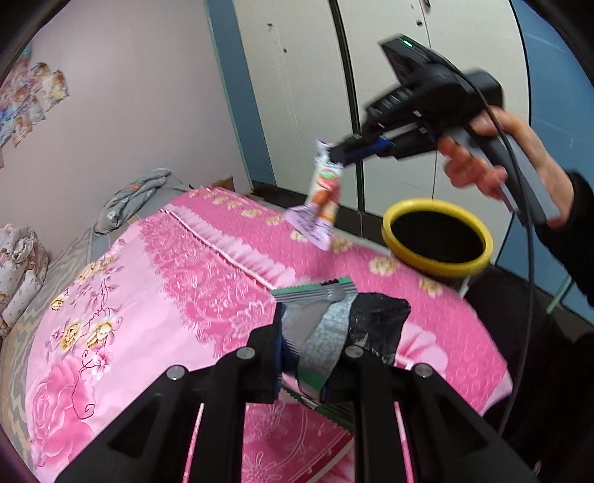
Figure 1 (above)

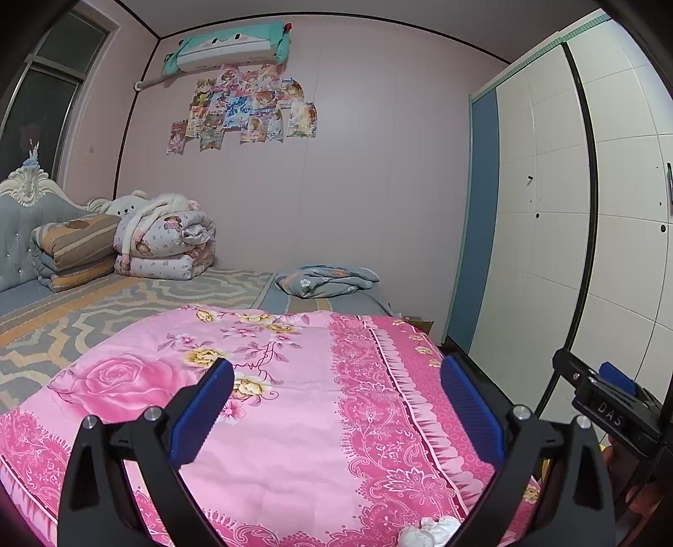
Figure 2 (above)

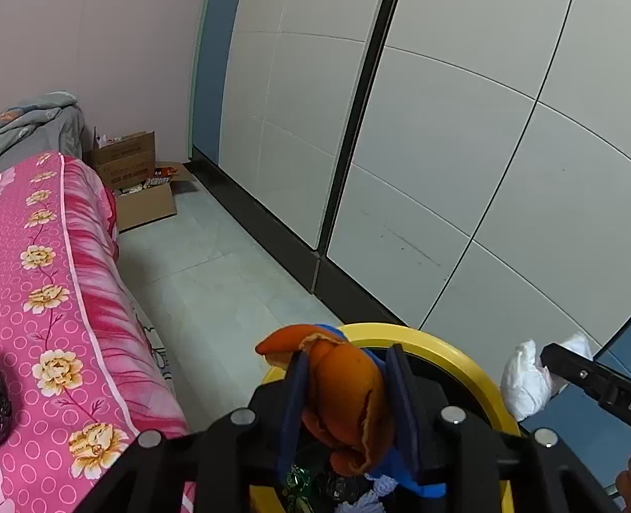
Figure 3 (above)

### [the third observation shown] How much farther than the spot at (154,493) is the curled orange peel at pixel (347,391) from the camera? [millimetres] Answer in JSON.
{"value_mm": 51}

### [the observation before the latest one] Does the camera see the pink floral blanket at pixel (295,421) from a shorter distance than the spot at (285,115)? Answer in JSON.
{"value": true}

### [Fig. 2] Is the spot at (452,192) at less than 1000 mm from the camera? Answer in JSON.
{"value": false}

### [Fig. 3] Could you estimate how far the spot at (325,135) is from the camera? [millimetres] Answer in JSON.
{"value_mm": 816}

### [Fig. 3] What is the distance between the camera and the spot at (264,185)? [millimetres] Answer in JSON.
{"value_mm": 1126}

